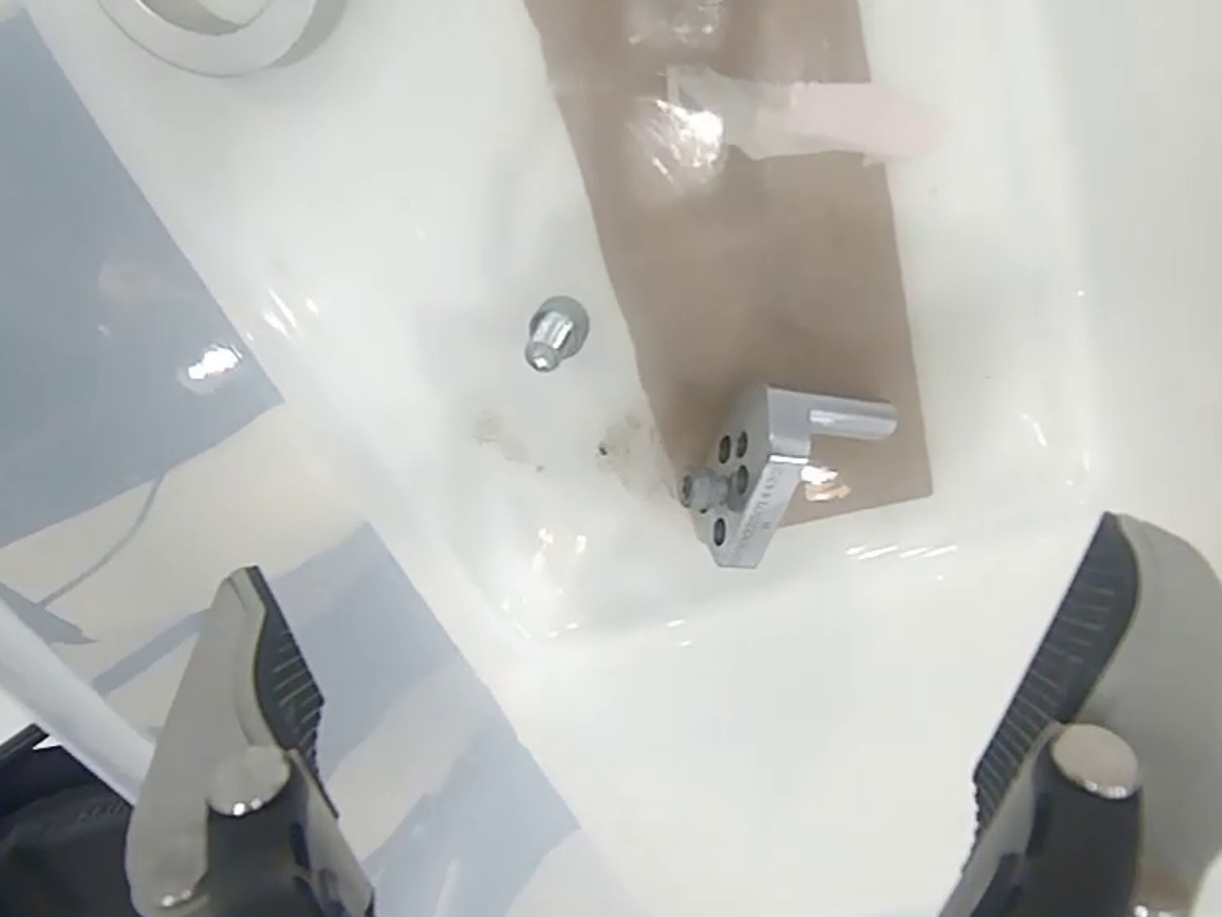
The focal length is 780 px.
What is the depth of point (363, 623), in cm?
22.1
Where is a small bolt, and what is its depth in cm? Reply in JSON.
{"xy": [558, 334], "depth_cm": 16.9}
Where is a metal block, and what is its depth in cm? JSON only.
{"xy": [771, 465], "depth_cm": 17.0}
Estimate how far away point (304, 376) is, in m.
0.19
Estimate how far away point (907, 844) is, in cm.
29.2
